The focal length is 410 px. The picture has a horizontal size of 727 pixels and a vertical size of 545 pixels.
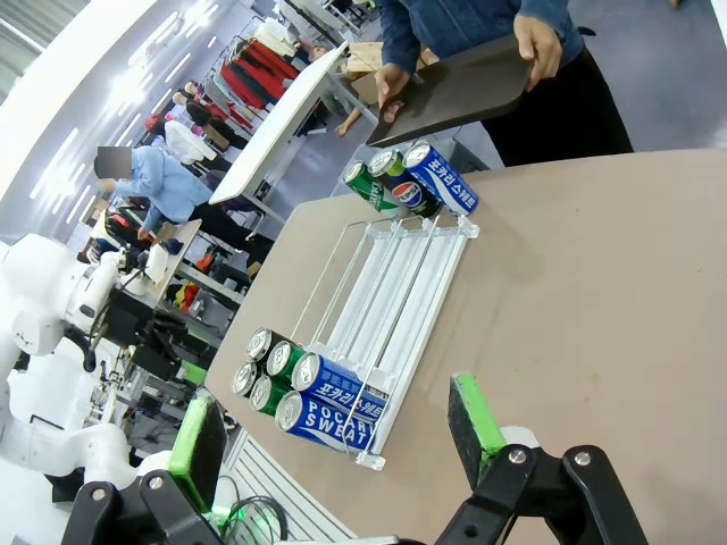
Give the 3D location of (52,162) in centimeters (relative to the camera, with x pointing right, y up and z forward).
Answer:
(-329.2, 124.9, 337.8)

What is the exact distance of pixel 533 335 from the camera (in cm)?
45.4

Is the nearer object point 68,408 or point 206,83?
point 68,408

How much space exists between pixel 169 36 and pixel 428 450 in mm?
4868

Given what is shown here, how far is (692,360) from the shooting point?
0.986 feet

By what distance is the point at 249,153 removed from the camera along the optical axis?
2287 mm

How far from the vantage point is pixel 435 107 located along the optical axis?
2.543 ft

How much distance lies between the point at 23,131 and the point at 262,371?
4.279m

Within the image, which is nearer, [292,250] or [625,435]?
[625,435]

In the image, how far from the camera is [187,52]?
152.28 inches

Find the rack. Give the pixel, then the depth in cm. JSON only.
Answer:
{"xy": [392, 284], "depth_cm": 68.1}

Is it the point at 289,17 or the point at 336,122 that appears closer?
the point at 289,17

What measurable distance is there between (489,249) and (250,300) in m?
0.722

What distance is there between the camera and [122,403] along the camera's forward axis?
92.81 inches

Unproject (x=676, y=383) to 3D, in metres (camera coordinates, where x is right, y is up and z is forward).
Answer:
(0.295, -0.097, 0.304)

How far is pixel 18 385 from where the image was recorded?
1.978 metres

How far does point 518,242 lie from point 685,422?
327mm

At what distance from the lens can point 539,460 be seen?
9.2cm
